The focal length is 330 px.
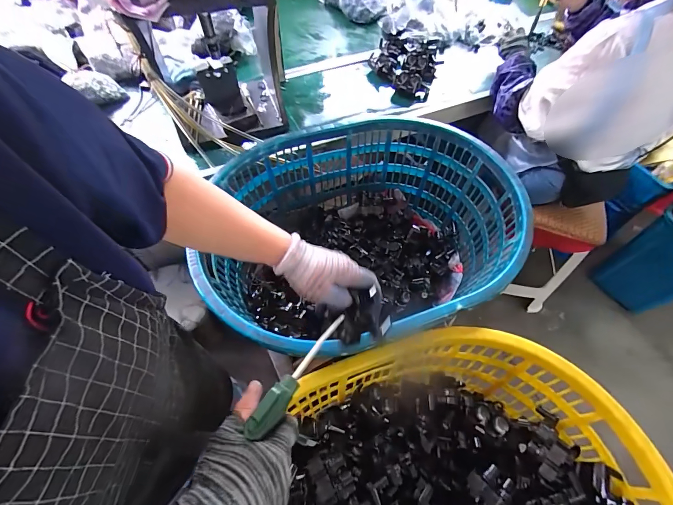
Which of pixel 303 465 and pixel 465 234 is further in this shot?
pixel 465 234

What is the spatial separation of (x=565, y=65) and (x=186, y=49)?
3.303ft

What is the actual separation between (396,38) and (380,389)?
1.04 meters

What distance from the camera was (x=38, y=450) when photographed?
171mm

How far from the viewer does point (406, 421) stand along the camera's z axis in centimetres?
56.8

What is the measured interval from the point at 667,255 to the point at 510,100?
97.7 cm

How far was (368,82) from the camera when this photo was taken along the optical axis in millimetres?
998

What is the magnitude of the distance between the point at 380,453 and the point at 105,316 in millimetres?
462

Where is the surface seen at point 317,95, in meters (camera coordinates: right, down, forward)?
(-0.054, -0.448, 0.935)

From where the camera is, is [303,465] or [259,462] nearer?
[259,462]

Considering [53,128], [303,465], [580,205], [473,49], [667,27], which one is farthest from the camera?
[473,49]

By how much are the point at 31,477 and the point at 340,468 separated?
385 mm

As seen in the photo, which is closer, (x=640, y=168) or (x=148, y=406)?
(x=148, y=406)

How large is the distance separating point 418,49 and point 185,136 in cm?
76.5

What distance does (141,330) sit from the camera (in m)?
0.25

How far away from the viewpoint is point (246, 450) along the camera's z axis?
29.1cm

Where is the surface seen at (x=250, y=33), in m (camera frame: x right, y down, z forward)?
(-0.263, -0.672, 1.004)

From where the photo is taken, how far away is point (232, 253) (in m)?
0.41

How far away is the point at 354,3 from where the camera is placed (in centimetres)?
111.2

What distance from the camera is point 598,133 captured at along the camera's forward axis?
803 mm

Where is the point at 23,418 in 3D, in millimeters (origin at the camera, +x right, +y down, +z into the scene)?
(-150, 79, 161)

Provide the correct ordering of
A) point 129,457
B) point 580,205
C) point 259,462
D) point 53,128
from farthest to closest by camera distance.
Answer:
point 580,205 → point 259,462 → point 129,457 → point 53,128

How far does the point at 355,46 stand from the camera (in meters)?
1.10
